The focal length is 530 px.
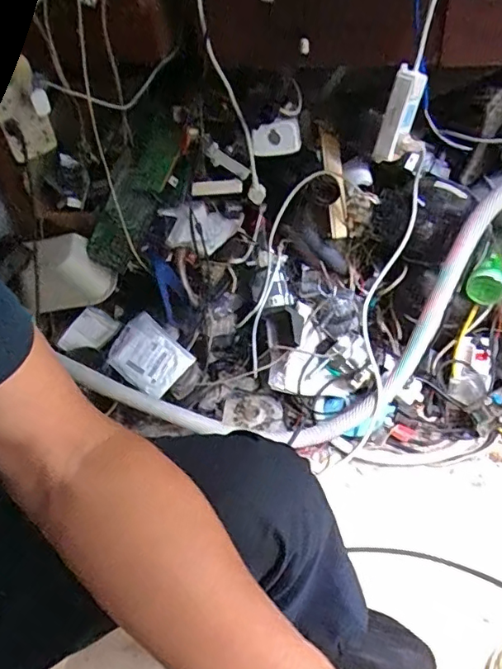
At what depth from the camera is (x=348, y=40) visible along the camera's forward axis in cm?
94.4

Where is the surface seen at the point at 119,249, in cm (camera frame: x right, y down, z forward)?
(-24.9, -16.0, 100.2)

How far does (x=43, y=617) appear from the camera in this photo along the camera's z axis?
0.44 meters

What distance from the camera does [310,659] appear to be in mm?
288

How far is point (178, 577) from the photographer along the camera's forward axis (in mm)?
313

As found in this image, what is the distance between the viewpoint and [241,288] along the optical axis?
1.11m

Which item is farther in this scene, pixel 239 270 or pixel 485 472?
pixel 239 270

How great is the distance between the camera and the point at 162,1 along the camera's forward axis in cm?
85.3

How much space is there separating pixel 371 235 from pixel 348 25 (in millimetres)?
377

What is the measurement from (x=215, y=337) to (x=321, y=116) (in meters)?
0.52

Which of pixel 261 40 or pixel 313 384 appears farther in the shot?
pixel 313 384

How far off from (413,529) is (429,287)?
45.5 cm

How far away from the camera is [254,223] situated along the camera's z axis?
3.730ft

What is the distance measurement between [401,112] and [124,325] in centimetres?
65.2

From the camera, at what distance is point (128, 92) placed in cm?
93.2

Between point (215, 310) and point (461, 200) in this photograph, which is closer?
point (461, 200)

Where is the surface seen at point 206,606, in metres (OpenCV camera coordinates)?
(-0.025, 0.154, 0.301)

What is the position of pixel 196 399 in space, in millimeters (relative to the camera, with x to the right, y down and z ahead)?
(-110, 130, 1063)

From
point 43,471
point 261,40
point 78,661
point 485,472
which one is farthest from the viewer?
point 485,472

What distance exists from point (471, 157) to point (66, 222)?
2.646 feet

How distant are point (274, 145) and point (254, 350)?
401 millimetres

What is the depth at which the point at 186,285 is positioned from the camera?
3.438ft

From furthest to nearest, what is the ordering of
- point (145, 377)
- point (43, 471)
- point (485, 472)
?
point (145, 377), point (485, 472), point (43, 471)
